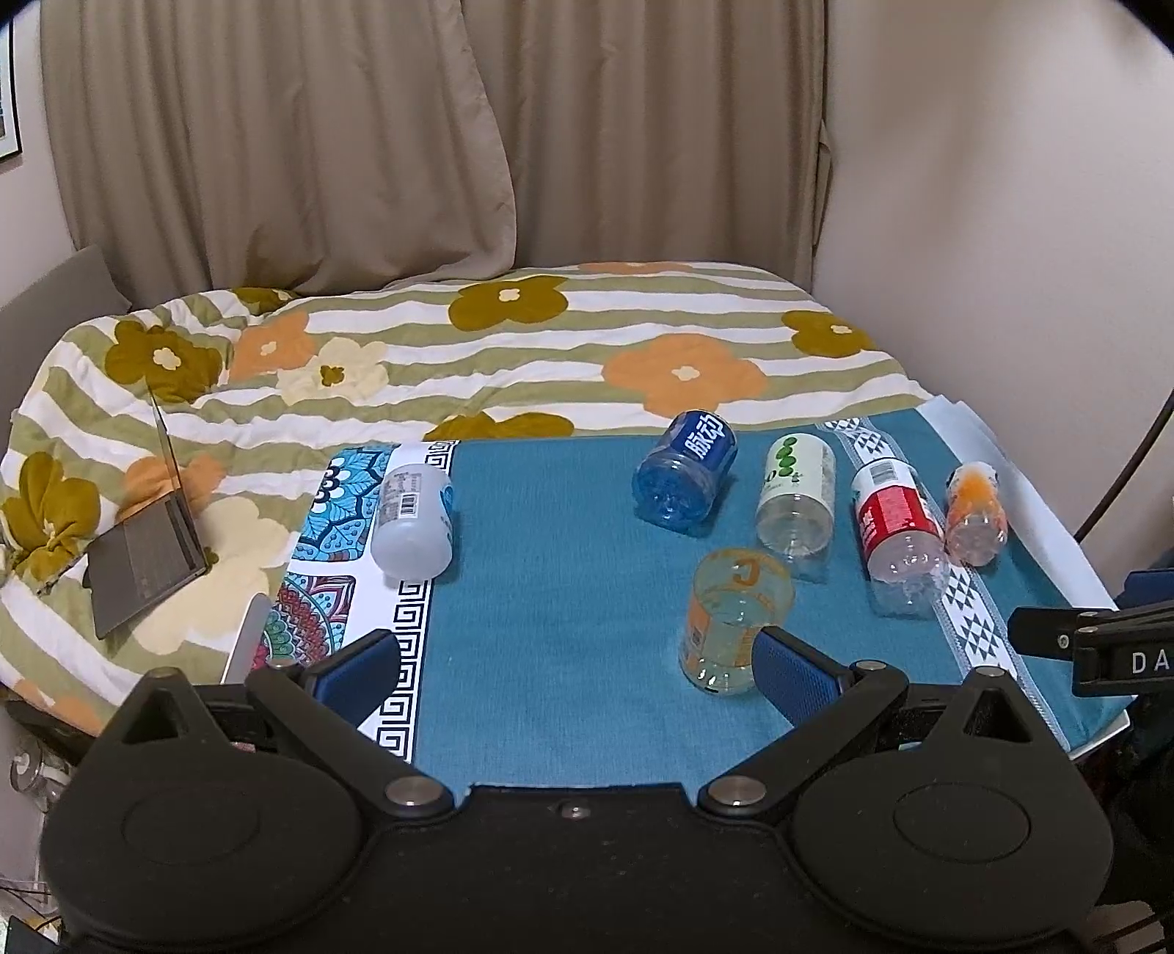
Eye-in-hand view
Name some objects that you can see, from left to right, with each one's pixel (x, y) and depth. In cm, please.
- black laptop: [144, 558]; 63.0 cm
- floral striped blanket: [258, 391]; 94.5 cm
- white plastic bottle: [411, 539]; 36.4 cm
- beige curtain: [632, 130]; 115.5 cm
- blue plastic bottle: [676, 486]; 40.0 cm
- clear plastic bottle: [735, 593]; 28.9 cm
- clear plastic bottle: [795, 512]; 37.2 cm
- clear plastic bottle: [907, 561]; 34.2 cm
- clear plastic bottle: [976, 528]; 35.9 cm

